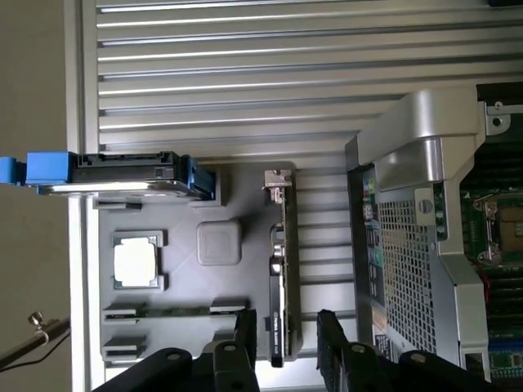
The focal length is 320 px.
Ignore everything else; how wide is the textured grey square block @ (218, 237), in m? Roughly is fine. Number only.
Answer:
0.03
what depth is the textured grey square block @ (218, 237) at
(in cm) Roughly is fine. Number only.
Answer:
21
